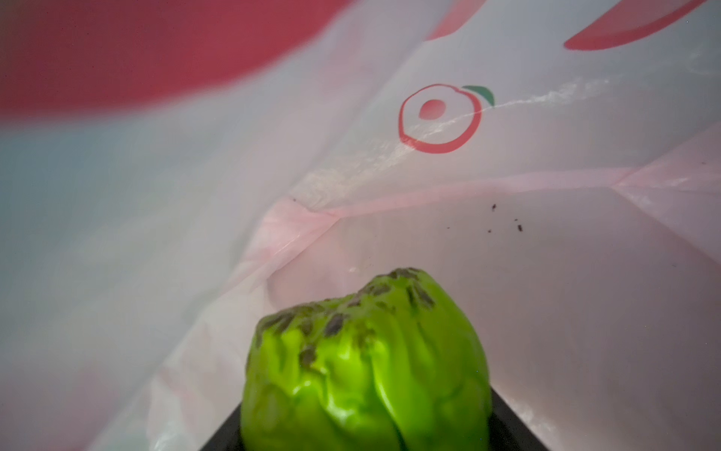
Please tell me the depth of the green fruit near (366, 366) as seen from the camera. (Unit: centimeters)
about 5.7 cm
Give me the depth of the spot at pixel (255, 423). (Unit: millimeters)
about 62 mm
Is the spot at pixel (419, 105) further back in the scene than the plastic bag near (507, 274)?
yes
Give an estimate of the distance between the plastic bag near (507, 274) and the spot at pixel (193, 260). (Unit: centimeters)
about 29.2 cm
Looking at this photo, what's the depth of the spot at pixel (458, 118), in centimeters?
about 19.9 cm
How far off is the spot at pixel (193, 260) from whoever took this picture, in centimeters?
about 26.9 cm
